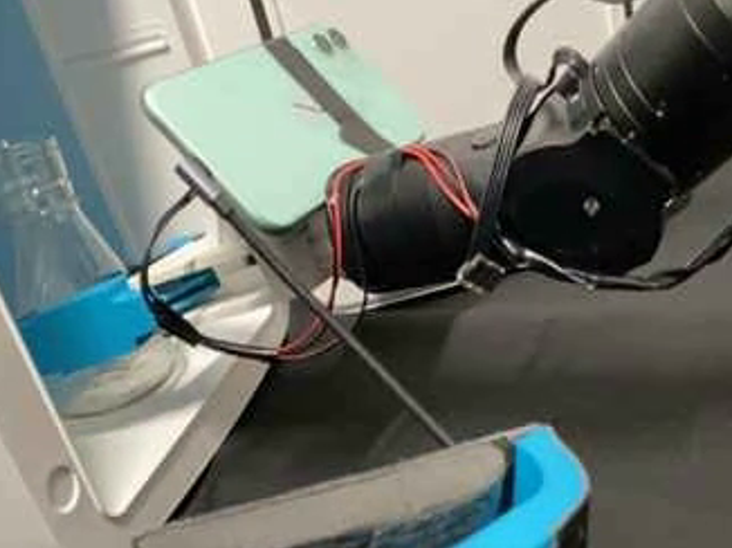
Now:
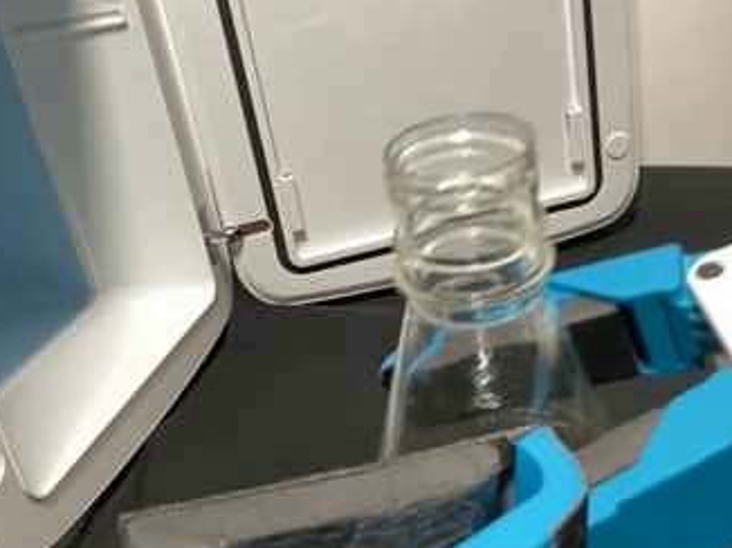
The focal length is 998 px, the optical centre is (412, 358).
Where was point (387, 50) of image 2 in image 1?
[426, 51]
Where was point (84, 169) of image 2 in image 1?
[137, 193]
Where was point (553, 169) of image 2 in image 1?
hidden
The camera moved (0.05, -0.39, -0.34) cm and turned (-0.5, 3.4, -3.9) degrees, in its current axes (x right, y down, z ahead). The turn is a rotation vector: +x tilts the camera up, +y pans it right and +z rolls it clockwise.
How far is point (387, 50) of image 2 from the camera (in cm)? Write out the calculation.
Same point in image 1: (426, 51)
Lens distortion: small
With the camera's turn undone = (426, 51) rotated by (0.5, -3.4, 3.9) degrees = (388, 41)
Shift in y = 41 − 50 = -9 px, too small to triangulate
Estimated depth ≈ 57.9 cm
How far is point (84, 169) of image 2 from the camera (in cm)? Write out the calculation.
Same point in image 1: (137, 193)
Lens distortion: small
With the camera's turn undone = (137, 193) rotated by (0.5, -3.4, 3.9) degrees = (84, 160)
Shift in y = 160 − 169 = -9 px, too small to triangulate
Estimated depth ≈ 57.8 cm
